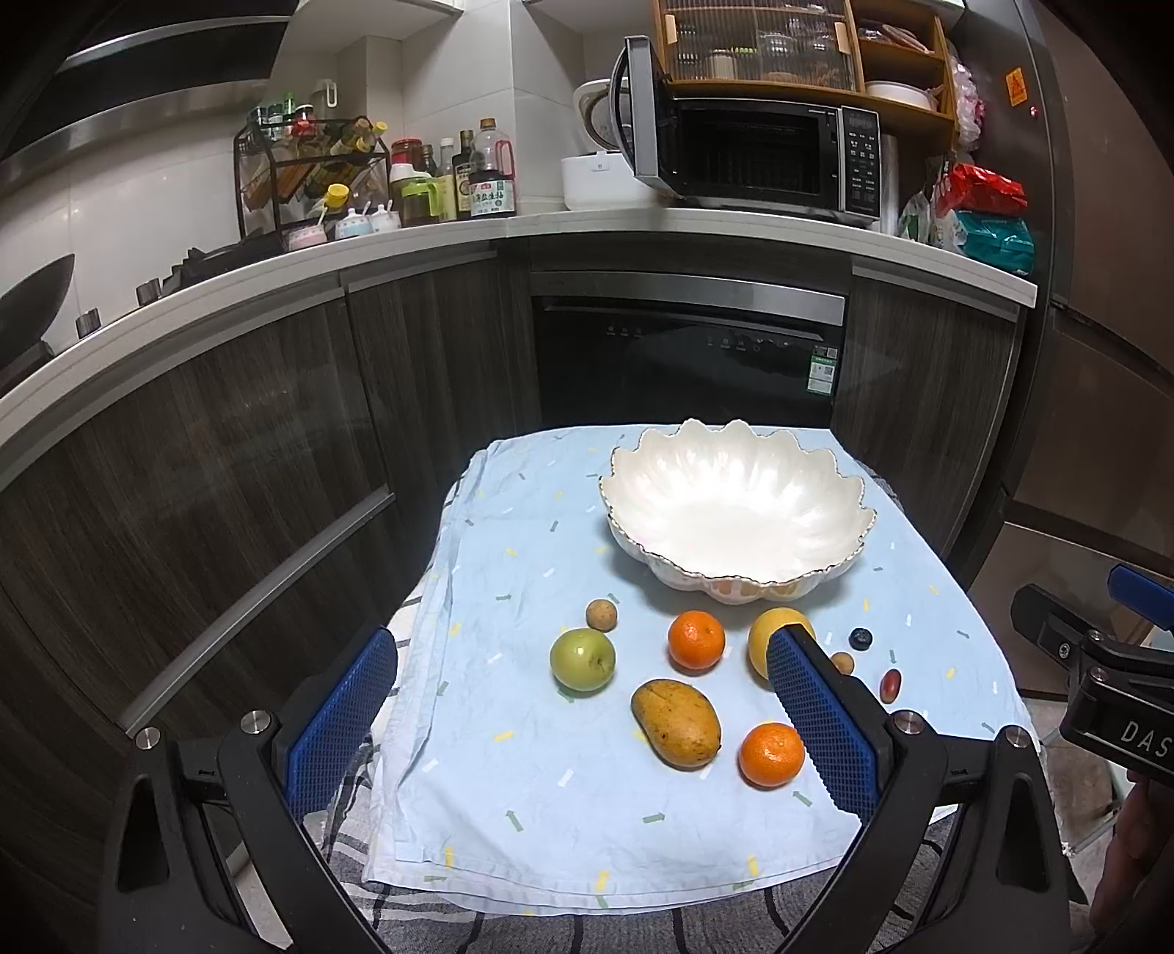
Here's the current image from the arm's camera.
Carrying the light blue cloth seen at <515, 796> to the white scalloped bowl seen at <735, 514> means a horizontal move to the right in the frame.
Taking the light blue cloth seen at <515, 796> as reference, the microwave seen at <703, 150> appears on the right side in the photo.
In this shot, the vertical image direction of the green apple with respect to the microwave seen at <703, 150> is down.
